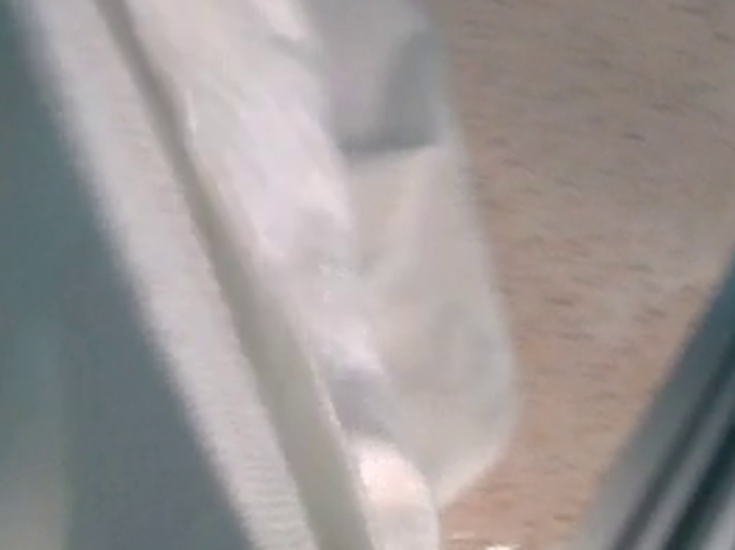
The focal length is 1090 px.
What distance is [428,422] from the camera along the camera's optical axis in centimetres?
32.3

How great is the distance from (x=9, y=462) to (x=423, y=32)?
22.1 cm

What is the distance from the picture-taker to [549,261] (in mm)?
370

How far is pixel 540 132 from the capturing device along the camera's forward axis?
38.9 cm

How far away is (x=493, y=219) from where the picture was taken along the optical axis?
1.204ft

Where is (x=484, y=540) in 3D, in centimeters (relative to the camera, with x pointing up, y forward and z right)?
(-7.9, 32.4, 3.5)

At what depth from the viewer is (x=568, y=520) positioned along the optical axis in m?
0.338

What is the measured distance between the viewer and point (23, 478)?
0.214 m

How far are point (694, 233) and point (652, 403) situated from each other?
7.2cm

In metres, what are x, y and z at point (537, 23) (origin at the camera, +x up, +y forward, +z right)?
(0.094, 0.407, 0.064)

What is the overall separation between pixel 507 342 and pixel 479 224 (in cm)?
4.1

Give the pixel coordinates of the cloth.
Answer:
[238, 180]

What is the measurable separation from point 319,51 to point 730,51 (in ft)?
0.629

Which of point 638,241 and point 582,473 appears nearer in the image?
point 582,473

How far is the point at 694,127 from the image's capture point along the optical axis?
420mm

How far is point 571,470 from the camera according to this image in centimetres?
34.4

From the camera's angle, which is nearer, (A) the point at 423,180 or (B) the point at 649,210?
(A) the point at 423,180
